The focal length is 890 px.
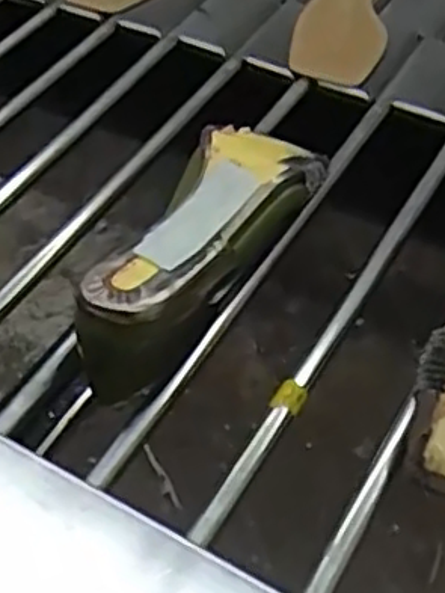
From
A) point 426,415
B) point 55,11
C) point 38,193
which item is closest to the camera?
point 426,415

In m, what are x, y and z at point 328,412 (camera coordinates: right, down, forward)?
(0.082, 0.091, 0.715)

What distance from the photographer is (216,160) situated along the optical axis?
0.549 meters

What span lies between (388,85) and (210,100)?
0.139 metres

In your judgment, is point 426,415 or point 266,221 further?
point 266,221

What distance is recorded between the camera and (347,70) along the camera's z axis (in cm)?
71.3

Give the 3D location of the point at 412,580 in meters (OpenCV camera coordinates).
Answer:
(0.134, 0.200, 0.658)

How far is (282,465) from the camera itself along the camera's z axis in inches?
27.68

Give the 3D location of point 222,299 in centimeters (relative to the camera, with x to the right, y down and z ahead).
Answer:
(0.0, 0.2, 54.8)

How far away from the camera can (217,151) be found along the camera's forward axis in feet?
1.819

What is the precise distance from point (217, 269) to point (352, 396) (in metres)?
0.250

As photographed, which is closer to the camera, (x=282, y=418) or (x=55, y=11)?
(x=282, y=418)

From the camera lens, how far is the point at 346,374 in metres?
0.737

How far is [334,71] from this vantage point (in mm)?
714

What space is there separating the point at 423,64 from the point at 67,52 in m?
0.296

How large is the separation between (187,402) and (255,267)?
0.182 metres

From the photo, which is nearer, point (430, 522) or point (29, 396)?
point (29, 396)

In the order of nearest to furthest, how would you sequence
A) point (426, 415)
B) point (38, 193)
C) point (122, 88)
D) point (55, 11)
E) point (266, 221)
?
point (426, 415)
point (266, 221)
point (122, 88)
point (55, 11)
point (38, 193)

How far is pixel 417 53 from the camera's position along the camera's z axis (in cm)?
72.2

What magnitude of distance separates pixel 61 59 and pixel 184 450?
33.9 centimetres

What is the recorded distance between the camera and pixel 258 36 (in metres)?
0.737

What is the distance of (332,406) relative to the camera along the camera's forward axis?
71.7cm

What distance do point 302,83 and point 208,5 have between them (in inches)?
5.42
